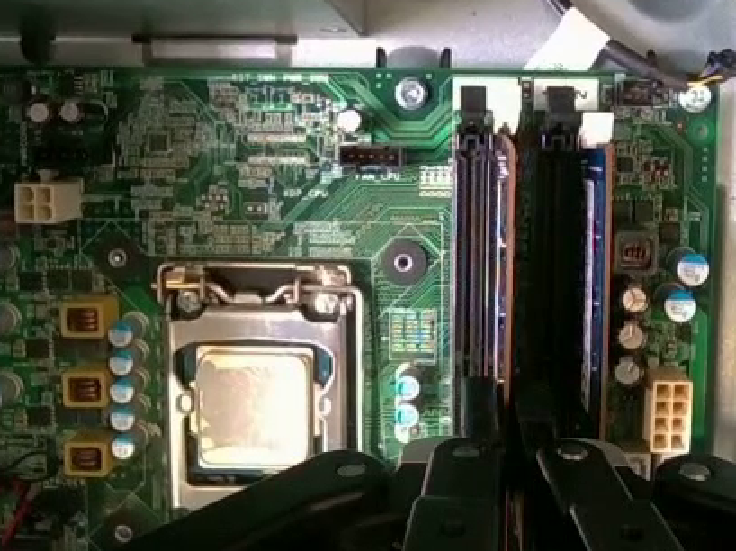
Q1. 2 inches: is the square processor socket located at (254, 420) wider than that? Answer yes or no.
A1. No.

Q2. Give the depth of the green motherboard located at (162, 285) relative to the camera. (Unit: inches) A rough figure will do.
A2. 7

